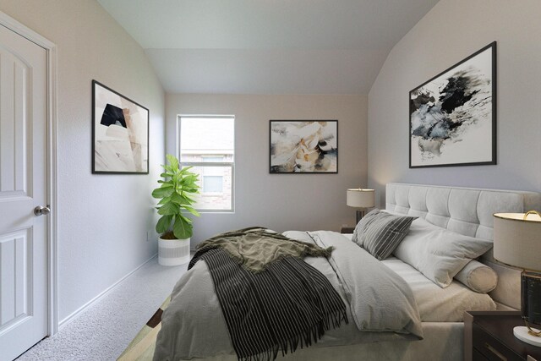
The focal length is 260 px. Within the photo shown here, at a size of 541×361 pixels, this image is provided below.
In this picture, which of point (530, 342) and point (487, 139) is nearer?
point (530, 342)

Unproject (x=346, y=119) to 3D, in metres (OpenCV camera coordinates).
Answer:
(1.17, -0.94, 4.07)

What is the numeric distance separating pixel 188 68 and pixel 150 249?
2.54 metres

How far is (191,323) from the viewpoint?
131 centimetres

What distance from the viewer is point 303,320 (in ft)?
4.38

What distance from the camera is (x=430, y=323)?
4.83ft

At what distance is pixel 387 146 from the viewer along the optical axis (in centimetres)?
338

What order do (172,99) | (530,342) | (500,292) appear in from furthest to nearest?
(172,99) → (500,292) → (530,342)

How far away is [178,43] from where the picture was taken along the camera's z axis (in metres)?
3.23

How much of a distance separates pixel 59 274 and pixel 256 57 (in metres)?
3.12

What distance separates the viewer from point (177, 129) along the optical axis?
13.5ft

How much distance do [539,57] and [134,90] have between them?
11.7ft

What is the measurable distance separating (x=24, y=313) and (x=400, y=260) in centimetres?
267

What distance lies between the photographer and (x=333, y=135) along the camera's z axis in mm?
4062

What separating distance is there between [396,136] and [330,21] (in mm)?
1497

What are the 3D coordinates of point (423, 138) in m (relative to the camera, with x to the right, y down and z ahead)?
(1.50, -0.41, 2.58)

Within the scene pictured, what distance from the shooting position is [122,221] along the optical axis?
9.65 ft

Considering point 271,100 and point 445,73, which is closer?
point 445,73

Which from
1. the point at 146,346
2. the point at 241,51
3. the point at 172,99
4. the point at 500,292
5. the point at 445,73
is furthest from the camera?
the point at 172,99

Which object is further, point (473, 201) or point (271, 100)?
point (271, 100)

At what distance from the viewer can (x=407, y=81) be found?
2.95 m

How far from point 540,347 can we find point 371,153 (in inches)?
120

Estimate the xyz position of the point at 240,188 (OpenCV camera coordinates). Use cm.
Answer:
(-46, 13, 407)
